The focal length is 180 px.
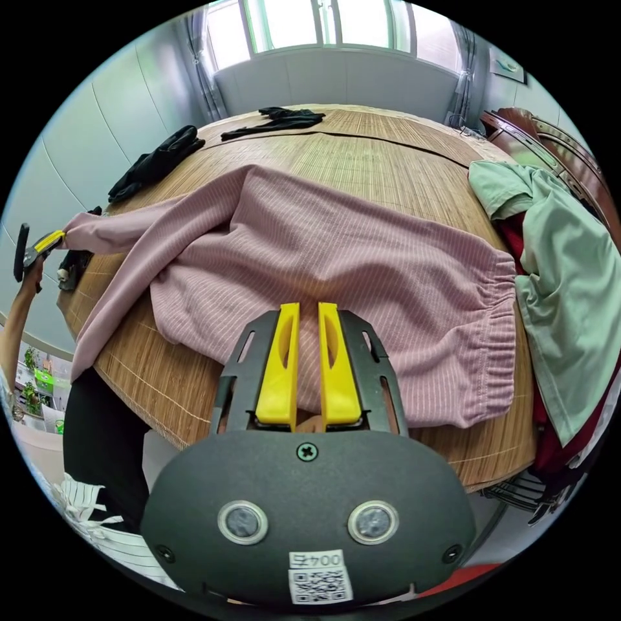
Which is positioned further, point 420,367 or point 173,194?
point 173,194

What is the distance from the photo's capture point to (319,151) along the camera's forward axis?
12.86 inches

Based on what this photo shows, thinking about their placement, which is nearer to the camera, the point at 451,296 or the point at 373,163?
the point at 451,296

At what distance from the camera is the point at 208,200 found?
19.2 cm

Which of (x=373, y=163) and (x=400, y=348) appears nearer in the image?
(x=400, y=348)

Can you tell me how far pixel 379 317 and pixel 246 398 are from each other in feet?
0.402

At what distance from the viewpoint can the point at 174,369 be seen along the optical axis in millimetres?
162

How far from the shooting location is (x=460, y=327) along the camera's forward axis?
0.436 ft

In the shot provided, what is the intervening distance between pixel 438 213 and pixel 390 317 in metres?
0.238

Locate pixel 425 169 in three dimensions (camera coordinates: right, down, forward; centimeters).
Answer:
(27.5, -33.8, 29.0)

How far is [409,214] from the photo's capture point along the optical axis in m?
0.227

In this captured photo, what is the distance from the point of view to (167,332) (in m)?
0.156

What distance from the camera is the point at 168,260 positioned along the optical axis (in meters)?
0.189

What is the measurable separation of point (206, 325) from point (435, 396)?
206 mm

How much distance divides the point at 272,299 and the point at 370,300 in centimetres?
8.9

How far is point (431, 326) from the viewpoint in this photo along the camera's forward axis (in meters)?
0.142

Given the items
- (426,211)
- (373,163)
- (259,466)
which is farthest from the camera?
(373,163)

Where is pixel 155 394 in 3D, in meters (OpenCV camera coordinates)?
(-0.180, 0.095, 0.152)

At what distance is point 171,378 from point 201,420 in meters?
0.061

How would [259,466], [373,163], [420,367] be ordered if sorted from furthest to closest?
[373,163], [420,367], [259,466]

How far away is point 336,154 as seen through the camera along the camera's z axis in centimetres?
31.7

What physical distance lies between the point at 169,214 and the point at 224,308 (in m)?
0.179

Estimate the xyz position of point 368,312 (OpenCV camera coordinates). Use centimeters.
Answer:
(5.1, 0.0, 15.1)
